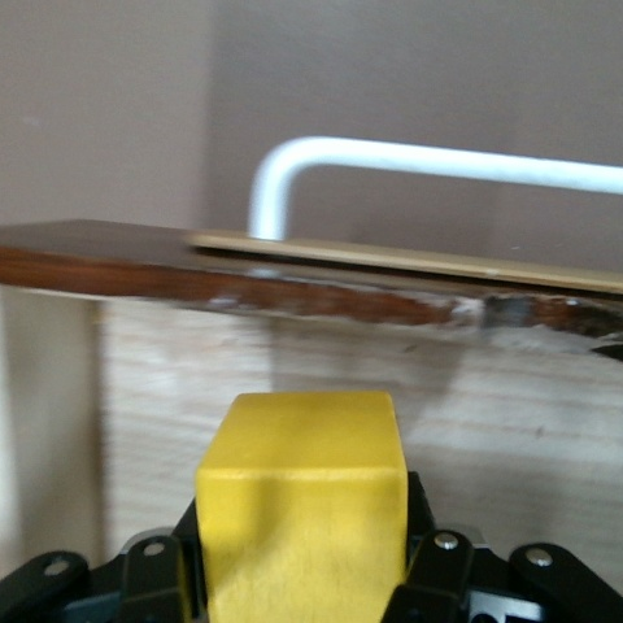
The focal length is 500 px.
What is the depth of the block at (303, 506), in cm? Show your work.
Real size ≈ 4.9 cm
Edge pixels: (196, 506), (406, 506)
Size in the image = 406 - 196 = 210 px
Depth = focal length * real size / size in the image = 500 * 4.9 / 210 = 11.7 cm
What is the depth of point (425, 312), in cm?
11.8
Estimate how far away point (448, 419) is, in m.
0.201
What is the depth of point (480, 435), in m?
0.202
